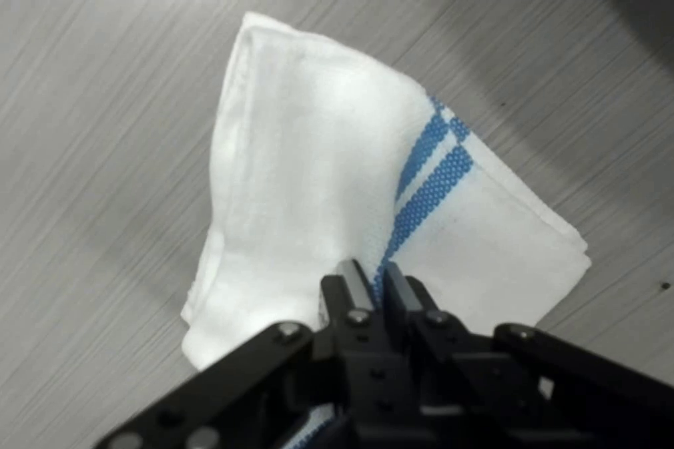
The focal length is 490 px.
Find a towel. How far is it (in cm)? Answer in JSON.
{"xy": [358, 175], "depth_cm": 15.9}
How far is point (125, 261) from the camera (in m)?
0.221
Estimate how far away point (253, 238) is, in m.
0.177
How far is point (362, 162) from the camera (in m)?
0.158
